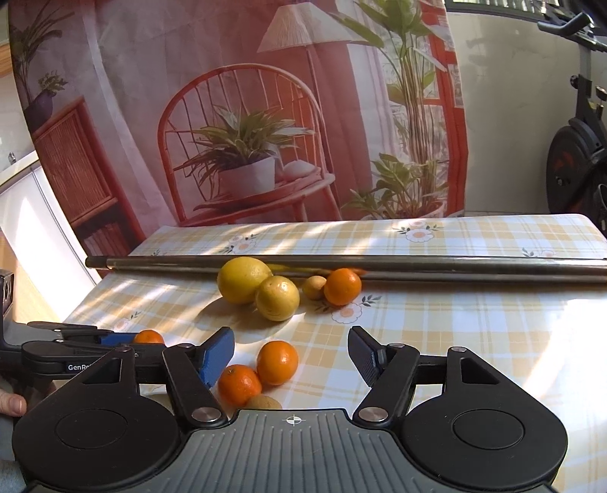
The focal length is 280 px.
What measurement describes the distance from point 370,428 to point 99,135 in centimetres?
73.2

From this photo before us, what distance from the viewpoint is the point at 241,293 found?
299mm

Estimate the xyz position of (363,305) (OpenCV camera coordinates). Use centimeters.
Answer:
(7.3, 4.0, 27.8)

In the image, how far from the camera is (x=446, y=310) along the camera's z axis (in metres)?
0.239

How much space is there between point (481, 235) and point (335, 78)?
1.664 ft

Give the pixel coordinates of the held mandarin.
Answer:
[149,336]

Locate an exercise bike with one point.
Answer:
(581, 152)

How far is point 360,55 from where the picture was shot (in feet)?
1.785

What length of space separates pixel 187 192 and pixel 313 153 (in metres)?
0.326

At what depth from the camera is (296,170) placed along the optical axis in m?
0.676

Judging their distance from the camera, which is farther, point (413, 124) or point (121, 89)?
point (413, 124)

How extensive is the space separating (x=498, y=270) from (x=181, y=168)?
2.126 ft

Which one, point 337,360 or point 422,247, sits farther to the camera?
point 422,247

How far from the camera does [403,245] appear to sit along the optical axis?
340mm

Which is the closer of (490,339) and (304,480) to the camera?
(304,480)

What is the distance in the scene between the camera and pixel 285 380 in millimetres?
218

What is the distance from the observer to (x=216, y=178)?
643mm

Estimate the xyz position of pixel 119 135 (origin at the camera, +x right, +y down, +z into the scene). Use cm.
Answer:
(-40.1, -30.2, 52.2)

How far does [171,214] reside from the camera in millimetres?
670
